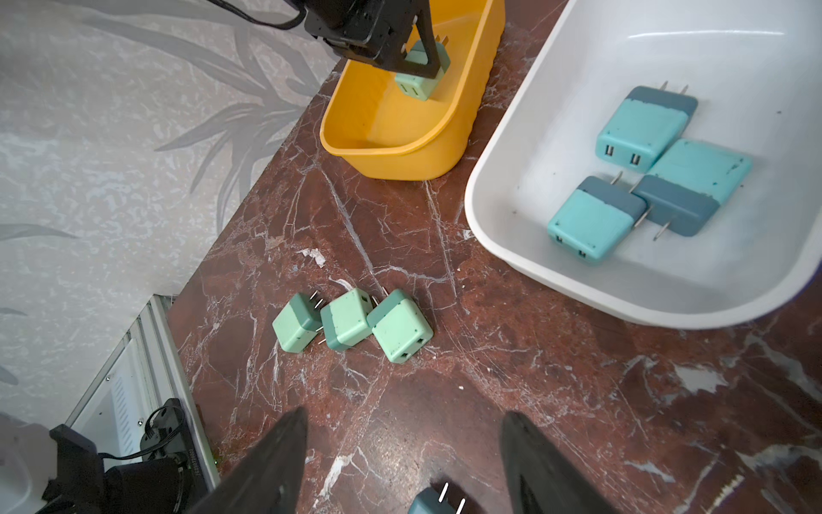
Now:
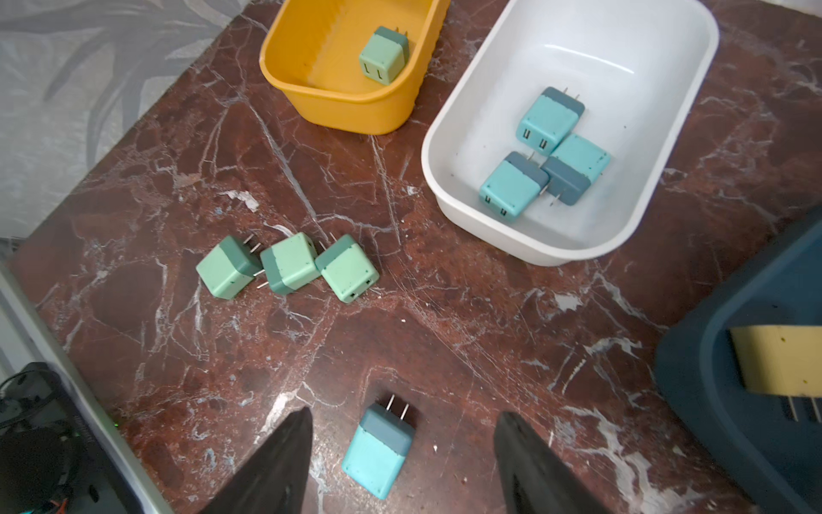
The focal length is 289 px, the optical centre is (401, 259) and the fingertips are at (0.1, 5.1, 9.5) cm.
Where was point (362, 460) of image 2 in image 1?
out of view
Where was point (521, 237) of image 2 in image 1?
[593, 293]
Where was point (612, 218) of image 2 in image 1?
[766, 255]
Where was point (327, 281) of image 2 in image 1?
[378, 339]
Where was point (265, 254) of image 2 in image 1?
[324, 311]
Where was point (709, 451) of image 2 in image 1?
out of view
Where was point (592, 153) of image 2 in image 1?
[718, 161]
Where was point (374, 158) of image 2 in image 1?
[428, 204]
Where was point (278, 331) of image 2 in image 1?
[337, 388]
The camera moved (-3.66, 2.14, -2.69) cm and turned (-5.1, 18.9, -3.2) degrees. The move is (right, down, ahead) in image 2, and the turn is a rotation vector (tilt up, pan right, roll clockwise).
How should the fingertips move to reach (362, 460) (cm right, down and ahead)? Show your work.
Same point in image 1: out of view, so can't triangulate
Depth: about 21.5 cm
Right of the camera: about -2.9 cm
Down from the camera: about 14.0 cm
Offset = (right, down, depth) - fingertips = (-2.9, 14.0, 21.5) - (0.1, 5.1, 9.5) = (-3.0, 8.9, 12.0) cm
Would closing now pinch that exact spot? no
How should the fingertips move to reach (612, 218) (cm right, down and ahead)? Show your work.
Same point in image 1: (766, 255)
Lens distortion: small, but non-square pixels can throw off triangulation
Depth: about 22.2 cm
Right of the camera: about 16.2 cm
Down from the camera: about -2.9 cm
Offset = (right, down, depth) - fingertips = (16.2, -2.9, 22.2) - (0.1, 5.1, 9.5) = (16.1, -8.0, 12.7) cm
Would closing now pinch that exact spot? no
